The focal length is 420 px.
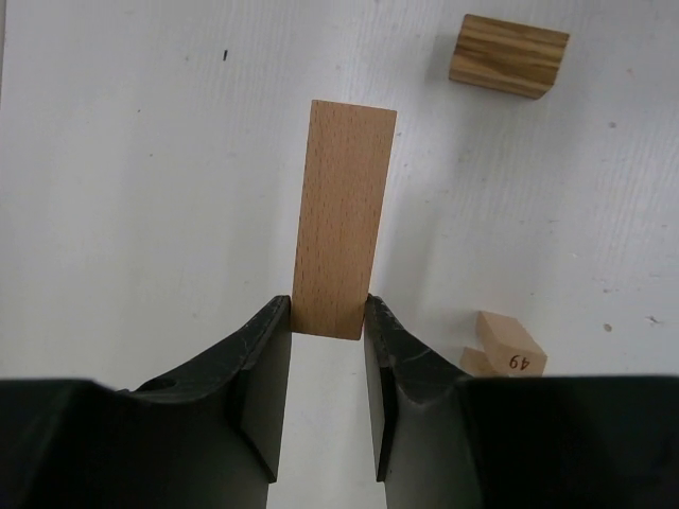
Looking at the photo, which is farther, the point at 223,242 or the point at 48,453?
the point at 223,242

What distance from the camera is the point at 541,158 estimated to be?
26.6 centimetres

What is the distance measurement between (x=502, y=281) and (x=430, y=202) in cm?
7.2

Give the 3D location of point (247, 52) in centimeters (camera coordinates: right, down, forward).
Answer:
(-6.8, -14.8, 29.4)

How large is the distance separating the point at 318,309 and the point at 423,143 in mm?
181

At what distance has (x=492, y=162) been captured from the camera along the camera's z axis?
27.2 centimetres

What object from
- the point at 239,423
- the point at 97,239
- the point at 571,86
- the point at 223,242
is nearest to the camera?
the point at 239,423

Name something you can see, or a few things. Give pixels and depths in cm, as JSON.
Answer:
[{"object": "tan wood plank", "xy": [342, 217], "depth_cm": 12.9}, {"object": "striped block", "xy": [509, 55], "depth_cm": 23.6}]

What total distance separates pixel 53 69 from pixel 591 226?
0.414m

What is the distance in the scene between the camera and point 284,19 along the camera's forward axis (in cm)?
28.6

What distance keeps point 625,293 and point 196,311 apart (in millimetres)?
304

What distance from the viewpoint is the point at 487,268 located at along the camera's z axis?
0.280 meters

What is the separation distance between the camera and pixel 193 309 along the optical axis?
0.326 m

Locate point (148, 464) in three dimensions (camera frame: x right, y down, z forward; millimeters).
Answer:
(-21, 22, 45)

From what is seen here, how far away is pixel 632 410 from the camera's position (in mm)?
32

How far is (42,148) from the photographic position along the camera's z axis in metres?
0.335

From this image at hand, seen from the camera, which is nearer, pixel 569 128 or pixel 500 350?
pixel 500 350

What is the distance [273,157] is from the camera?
0.983 ft
